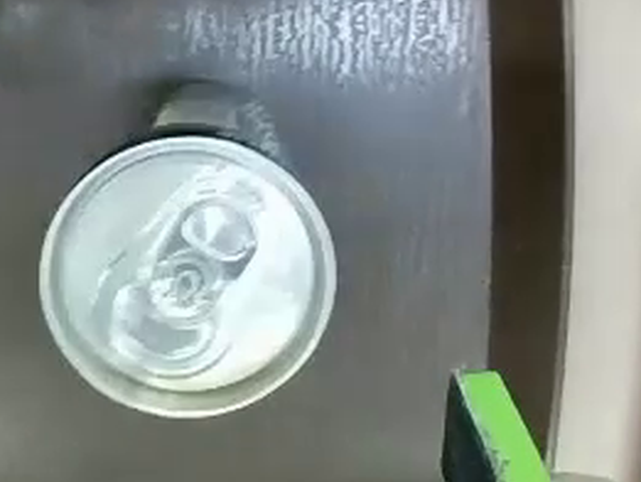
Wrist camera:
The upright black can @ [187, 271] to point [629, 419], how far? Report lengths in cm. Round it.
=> 22
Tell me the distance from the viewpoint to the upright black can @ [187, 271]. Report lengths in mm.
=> 151
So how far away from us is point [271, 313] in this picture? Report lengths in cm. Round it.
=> 15
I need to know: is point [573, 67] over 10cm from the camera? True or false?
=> True
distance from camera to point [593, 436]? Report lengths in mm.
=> 311
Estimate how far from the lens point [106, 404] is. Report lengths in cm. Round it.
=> 29
